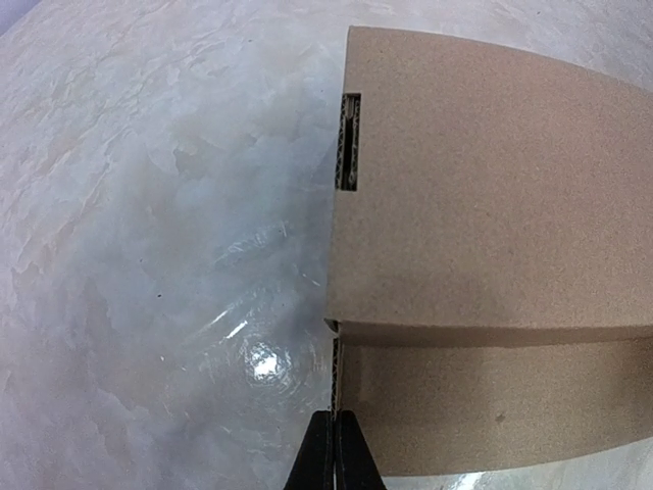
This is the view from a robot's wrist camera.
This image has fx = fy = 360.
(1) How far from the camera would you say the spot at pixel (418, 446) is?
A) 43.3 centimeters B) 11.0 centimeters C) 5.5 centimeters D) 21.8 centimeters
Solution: B
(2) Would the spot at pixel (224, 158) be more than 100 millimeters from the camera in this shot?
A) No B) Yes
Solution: B
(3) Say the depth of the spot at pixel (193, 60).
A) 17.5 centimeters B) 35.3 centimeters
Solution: A
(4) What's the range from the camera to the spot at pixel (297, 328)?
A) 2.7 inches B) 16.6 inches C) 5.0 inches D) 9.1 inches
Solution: C
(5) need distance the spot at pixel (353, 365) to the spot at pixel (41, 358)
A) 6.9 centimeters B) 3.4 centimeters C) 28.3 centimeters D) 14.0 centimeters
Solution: D
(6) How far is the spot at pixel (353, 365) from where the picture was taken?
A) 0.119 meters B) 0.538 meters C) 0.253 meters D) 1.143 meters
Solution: A
